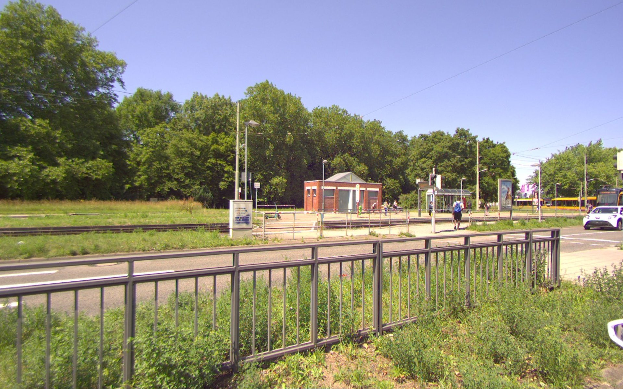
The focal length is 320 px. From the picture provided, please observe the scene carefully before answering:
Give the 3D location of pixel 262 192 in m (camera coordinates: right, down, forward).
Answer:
(-8.91, -0.67, 55.60)

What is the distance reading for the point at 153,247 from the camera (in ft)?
31.1

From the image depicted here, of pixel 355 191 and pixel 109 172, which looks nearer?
pixel 355 191

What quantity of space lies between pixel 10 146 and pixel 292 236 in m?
35.9

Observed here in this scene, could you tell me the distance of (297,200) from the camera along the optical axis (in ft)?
222

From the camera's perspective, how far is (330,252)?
9.53m

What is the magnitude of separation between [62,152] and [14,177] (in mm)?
10557

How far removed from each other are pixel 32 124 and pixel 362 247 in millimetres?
38993

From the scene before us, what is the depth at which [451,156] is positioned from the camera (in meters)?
59.6

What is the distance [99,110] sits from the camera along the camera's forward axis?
140 ft

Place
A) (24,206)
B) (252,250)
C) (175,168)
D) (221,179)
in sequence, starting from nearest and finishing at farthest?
(252,250) → (24,206) → (175,168) → (221,179)

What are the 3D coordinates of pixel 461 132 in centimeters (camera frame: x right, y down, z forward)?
(2845, -1195, 6157)

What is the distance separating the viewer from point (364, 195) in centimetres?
3566

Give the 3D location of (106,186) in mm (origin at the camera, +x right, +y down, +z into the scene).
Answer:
(-25290, -1194, 38959)

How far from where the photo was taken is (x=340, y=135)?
77770 millimetres

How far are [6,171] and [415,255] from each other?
38.1 metres

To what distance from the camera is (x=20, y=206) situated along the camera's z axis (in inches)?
1052

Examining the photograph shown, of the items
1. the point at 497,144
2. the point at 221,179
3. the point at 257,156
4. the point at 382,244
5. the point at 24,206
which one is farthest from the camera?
the point at 497,144

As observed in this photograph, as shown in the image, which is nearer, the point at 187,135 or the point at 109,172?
the point at 109,172

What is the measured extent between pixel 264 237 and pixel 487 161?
69080 mm

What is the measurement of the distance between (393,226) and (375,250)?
7714 millimetres

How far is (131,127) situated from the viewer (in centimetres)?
6079

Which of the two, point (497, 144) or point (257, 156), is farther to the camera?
point (497, 144)
